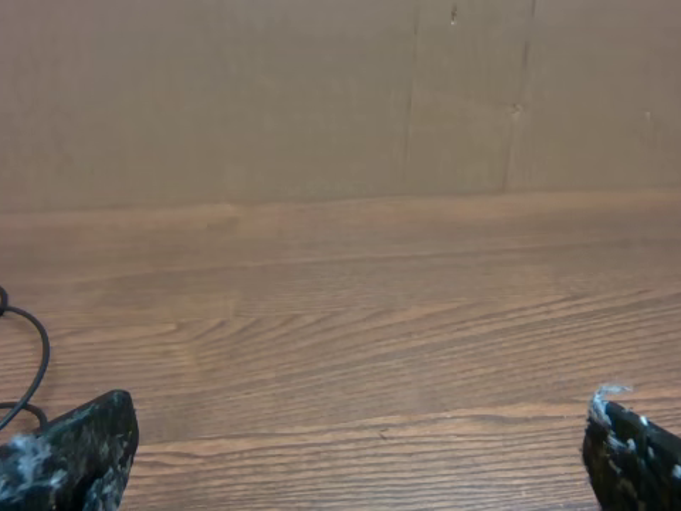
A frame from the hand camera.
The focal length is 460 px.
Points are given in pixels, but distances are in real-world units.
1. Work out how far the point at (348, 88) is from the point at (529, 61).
My estimate is 23.3 cm.
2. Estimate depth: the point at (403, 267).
46.9 cm or so.
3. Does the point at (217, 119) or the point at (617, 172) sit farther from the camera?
I'd go with the point at (617, 172).
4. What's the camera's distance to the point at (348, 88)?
The depth is 56.3 cm.
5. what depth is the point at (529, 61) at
56.7 cm.
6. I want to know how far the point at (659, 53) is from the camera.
57.6 cm.
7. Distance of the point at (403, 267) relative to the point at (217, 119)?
My estimate is 29.2 cm.
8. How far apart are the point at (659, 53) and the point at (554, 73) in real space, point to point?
roughly 14.6 cm
